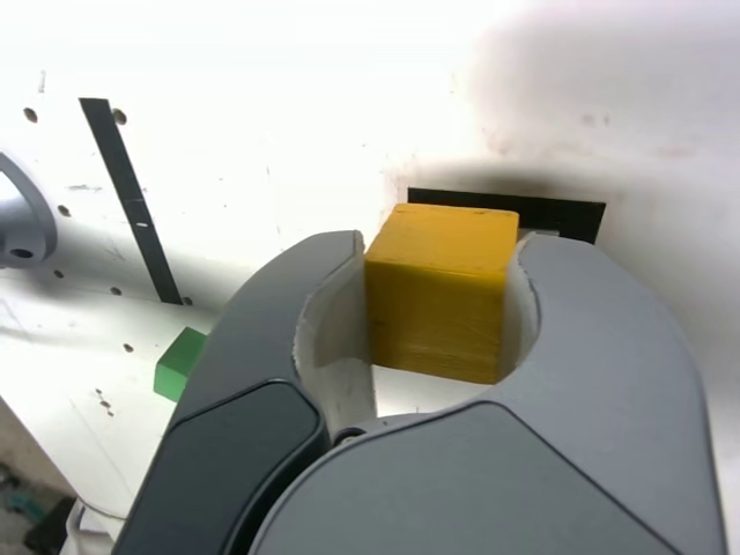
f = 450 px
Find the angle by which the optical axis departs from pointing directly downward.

around 39 deg

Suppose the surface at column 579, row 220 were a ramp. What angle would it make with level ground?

around 0 deg

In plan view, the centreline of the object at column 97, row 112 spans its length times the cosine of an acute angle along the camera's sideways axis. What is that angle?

around 87 deg

